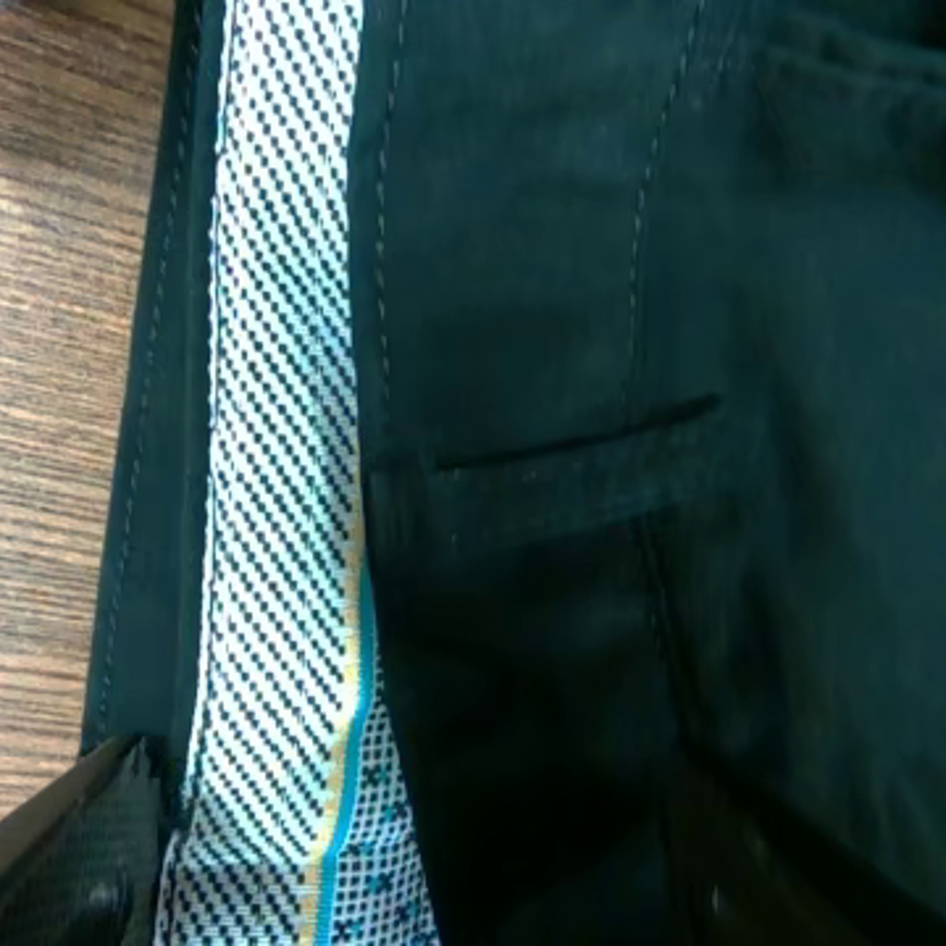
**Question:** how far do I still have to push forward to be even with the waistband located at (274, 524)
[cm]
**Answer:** 1.2cm forward.

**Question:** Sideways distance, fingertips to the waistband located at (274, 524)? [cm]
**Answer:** 1.5cm to the left, roughly.

